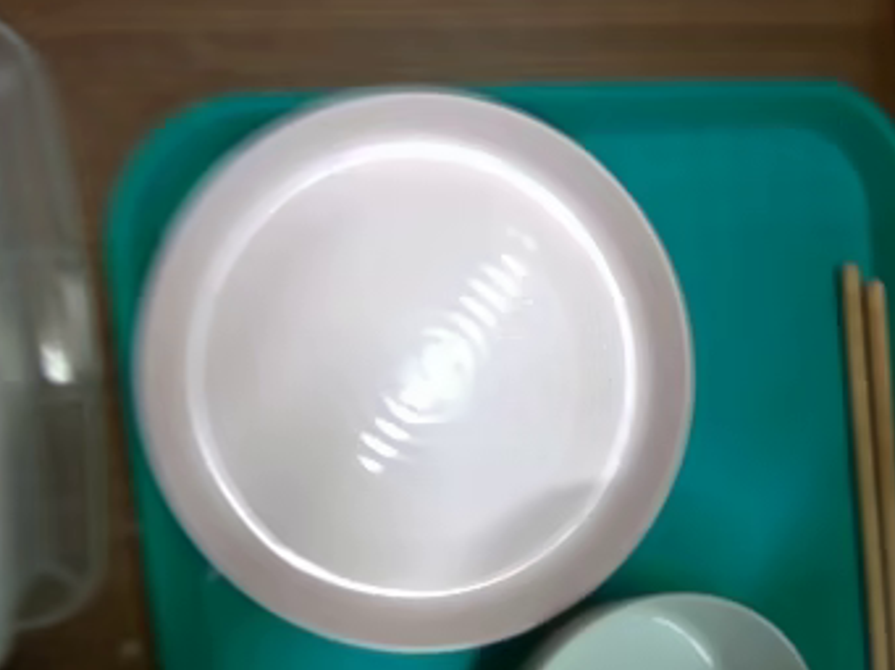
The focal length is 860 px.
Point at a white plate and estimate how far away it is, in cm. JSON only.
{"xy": [416, 371], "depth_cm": 29.8}
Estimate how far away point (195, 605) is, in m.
0.285
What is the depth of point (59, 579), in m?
0.274
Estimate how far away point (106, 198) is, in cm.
27.3
